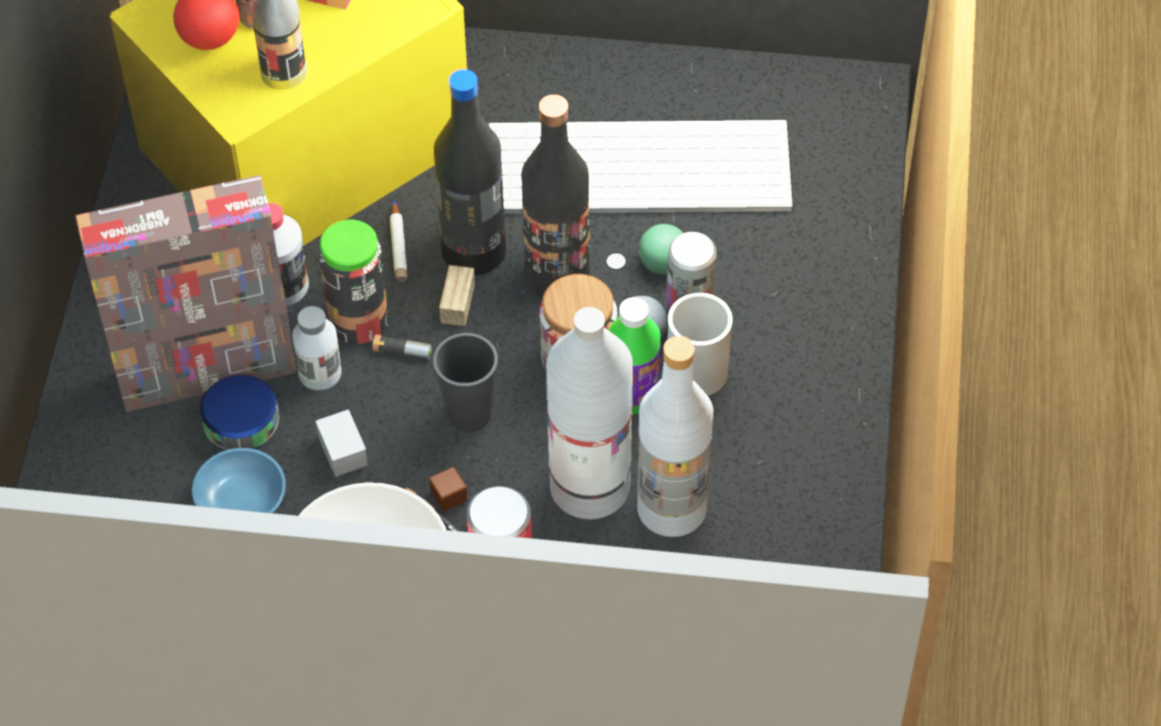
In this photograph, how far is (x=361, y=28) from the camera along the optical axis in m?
2.941

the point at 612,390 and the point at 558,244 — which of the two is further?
the point at 558,244

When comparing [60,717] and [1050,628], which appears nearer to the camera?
[60,717]

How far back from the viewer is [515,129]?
313.9 centimetres

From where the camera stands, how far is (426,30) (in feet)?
9.641

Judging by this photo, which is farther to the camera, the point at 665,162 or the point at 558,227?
the point at 665,162

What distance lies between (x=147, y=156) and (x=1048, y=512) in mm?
1360

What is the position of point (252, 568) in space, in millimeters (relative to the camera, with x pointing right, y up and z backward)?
(-290, -182, -2312)

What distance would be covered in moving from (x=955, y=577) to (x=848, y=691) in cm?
125.3

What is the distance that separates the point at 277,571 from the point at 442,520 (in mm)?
540

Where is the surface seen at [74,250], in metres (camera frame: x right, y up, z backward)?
(-0.622, 0.139, -3.213)

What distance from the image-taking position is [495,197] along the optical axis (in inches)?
115.71

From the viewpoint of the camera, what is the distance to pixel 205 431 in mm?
2900

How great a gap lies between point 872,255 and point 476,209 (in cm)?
47.3

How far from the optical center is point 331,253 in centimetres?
286.3

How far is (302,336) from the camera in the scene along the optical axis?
2.879 meters

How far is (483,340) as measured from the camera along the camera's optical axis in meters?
2.852
